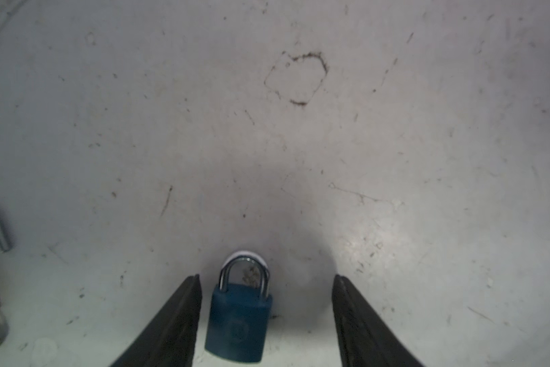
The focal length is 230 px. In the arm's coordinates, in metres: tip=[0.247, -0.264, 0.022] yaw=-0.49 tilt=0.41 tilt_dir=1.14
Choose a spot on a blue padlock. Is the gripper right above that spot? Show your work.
Blue padlock: at (238, 323)
Where the gripper would land: (266, 293)
Error right in the image ≈ -0.011 m
Error up in the image ≈ -0.009 m
Image right, in the arm's axes = (cos(yaw), sin(yaw)) = (cos(-0.49), sin(-0.49)) = (0.882, -0.471)
Image up, in the arm's axes = (-sin(yaw), cos(yaw)) = (0.471, 0.882)
Move = error right × image right + error up × image up = -0.011 × (0.882, -0.471) + (-0.009) × (0.471, 0.882) = (-0.014, -0.003) m
Goal = tip + move = (0.247, -0.264) + (-0.014, -0.003) = (0.233, -0.267) m
Length of the move = √((-0.014)² + (-0.003)²) = 0.014 m
Lined up (within 0.02 m)? 0.014 < 0.02, so yes
